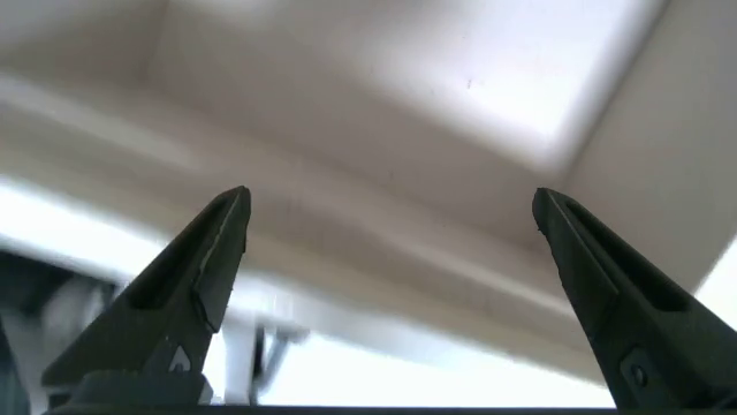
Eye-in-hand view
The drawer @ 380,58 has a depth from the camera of 0.270 metres.
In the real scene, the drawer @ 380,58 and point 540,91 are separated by 0.126 metres, point to point.
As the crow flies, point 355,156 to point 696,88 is 0.217 metres.
